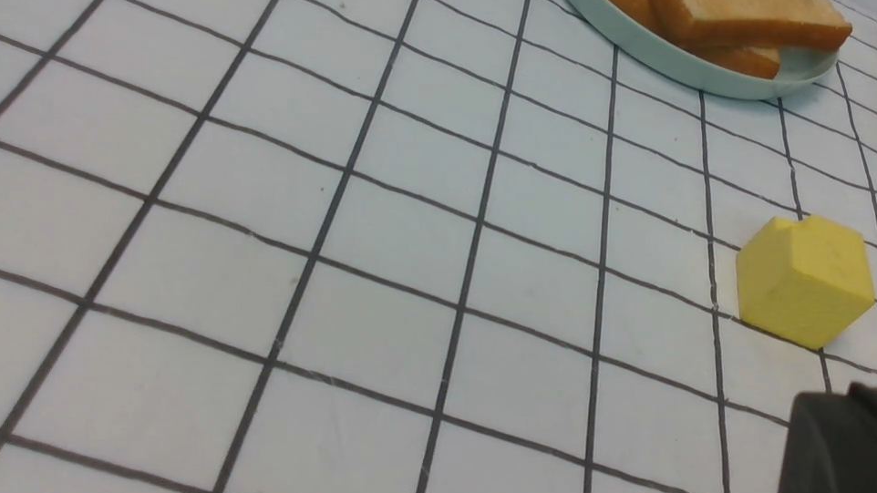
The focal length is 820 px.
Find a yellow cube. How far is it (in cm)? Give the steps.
Location: (801, 262)
Edge pixels: (802, 220), (808, 347)
Span in pixels = √((808 − 802)² + (347 − 220)²) = 127 px
Actual span ≈ 4.8 cm
Distance = focal length × actual span ÷ span in pixels = 820 × 4.8 ÷ 127 = 31.0 cm
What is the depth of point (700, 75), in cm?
38.8
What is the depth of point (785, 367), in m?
0.30
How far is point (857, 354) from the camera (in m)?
0.32
